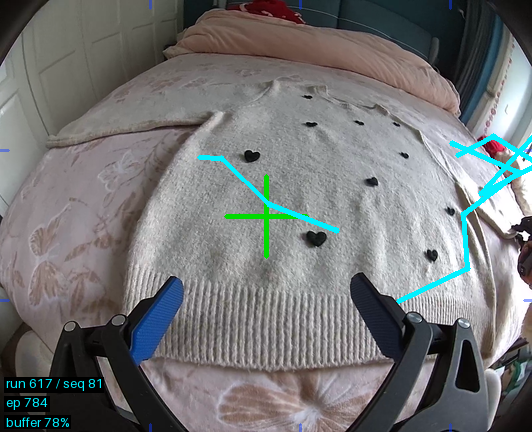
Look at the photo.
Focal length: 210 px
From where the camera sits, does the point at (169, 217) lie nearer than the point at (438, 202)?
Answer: Yes
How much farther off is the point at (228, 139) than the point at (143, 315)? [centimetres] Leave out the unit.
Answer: 17.8
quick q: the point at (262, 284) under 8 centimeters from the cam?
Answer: No
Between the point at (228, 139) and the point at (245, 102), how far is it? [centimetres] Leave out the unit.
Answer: 12.8
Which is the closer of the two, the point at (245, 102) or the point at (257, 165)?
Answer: point at (257, 165)
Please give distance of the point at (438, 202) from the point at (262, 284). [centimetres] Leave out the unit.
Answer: 28.8
